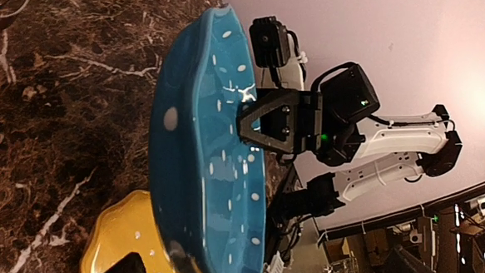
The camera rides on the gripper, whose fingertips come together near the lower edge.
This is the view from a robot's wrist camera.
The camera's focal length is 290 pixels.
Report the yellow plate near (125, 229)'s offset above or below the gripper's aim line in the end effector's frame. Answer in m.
down by 0.109
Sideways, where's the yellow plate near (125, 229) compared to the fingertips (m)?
left by 0.133
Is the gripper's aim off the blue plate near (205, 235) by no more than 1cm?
Nope
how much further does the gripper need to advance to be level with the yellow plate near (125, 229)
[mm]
114
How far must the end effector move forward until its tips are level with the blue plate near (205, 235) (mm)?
9
